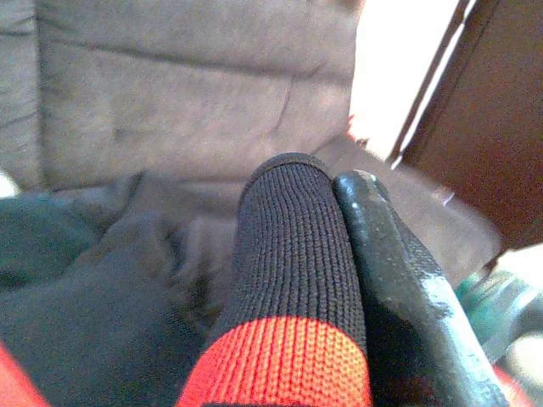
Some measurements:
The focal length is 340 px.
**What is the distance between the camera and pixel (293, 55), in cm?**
97.8 cm.

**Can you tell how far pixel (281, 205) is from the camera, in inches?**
2.8 in.

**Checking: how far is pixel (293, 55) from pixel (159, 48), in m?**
0.368 m.

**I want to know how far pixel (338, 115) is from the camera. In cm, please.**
110.2 cm.

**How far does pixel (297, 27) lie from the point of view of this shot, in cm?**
96.1 cm.

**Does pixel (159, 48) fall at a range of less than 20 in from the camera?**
No.

